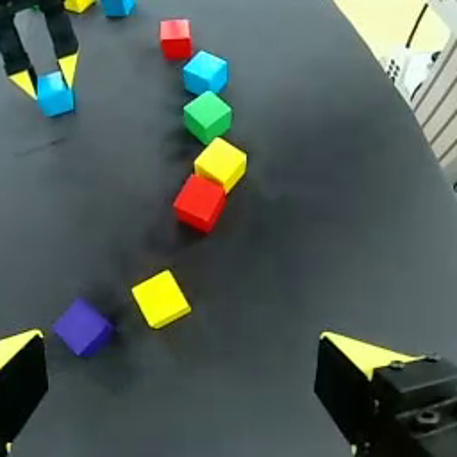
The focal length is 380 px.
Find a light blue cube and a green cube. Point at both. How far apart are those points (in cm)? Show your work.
Light blue cube: pixel (207, 72), depth ≈ 33.0 cm
Green cube: pixel (207, 113), depth ≈ 31.3 cm
Offset in the image plane ≈ 4.4 cm
Depth offset = 33.0 - 31.3 = 1.7 cm
Distance = sqrt(offset in the image plane^2 + depth offset^2) = sqrt(4.4^2 + 1.7^2) = 4.7 cm
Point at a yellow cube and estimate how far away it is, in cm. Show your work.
Pixel: (159, 299)
Opposite edges: (149, 278), (173, 322)
Apparent size = sqrt((173 - 149)^2 + (322 - 278)^2) = 50 px
Physical size ≈ 3.6 cm
Depth = focal length * physical size / apparent size = 380 * 3.6 / 50 = 27.4 cm
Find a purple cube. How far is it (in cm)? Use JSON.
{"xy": [81, 325], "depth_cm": 25.4}
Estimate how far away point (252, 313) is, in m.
0.27
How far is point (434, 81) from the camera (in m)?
0.58
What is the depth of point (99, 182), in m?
0.33
